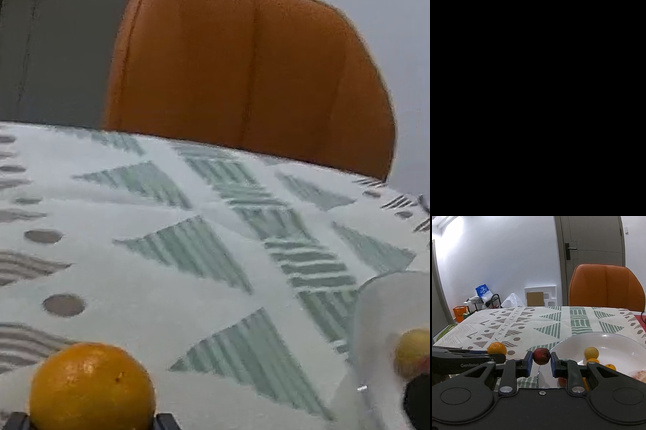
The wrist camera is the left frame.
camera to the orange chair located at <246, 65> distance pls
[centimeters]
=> 76.0 centimeters from the camera.
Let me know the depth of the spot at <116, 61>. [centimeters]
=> Close to 59.6 centimeters.
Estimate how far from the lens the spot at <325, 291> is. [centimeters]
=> It's 32.6 centimeters away.
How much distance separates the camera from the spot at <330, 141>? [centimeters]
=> Maybe 82.7 centimeters.
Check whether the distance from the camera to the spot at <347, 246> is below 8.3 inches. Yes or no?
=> No
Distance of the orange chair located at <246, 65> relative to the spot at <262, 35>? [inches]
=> That's roughly 2.2 inches.
